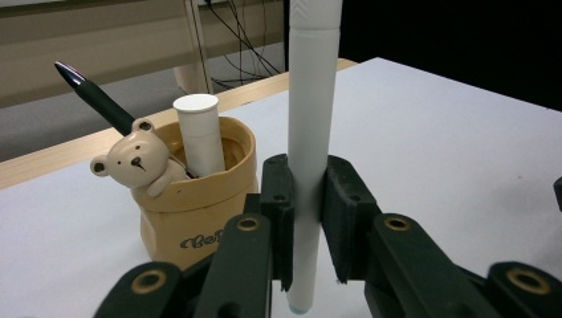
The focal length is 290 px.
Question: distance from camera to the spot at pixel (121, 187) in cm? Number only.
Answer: 26.2

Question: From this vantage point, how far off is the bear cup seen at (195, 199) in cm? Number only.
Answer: 15.3

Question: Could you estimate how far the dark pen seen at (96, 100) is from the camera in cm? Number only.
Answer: 15.9

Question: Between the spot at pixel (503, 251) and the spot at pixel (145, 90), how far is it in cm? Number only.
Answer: 241.4

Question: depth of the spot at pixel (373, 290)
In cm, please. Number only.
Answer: 7.5

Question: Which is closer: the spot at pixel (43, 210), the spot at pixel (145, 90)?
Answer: spot at pixel (43, 210)

